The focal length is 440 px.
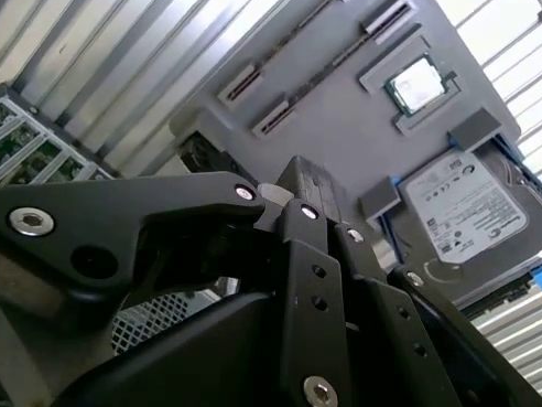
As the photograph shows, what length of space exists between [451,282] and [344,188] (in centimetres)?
13.7

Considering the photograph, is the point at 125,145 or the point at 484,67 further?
the point at 125,145

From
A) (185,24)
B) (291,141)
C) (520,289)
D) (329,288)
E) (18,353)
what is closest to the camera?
(18,353)

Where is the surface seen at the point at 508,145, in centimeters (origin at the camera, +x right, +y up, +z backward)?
(17.6, 4.3, -31.4)

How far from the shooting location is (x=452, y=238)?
0.29 metres

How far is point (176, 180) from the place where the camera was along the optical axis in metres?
0.10

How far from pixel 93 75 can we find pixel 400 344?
1.097ft

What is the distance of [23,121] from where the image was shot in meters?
0.34

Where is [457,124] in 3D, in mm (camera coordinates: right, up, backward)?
(152, 64, -346)

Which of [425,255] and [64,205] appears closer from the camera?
[64,205]

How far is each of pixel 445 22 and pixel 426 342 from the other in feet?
0.95

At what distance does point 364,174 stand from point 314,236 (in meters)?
0.28

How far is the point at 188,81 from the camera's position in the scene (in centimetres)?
34.2

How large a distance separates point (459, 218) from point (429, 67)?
11.2 cm

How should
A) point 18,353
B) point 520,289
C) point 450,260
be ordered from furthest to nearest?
point 450,260
point 520,289
point 18,353

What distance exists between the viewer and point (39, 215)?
7.2 centimetres

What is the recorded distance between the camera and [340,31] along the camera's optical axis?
0.31 meters

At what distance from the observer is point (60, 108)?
0.36 meters

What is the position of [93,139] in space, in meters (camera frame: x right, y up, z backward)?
(-0.150, 0.054, -0.373)

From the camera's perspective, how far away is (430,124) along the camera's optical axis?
1.141 feet

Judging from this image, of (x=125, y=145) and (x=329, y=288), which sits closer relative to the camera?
(x=329, y=288)

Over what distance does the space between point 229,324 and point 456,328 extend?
0.06 meters

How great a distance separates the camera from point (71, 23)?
0.32 metres
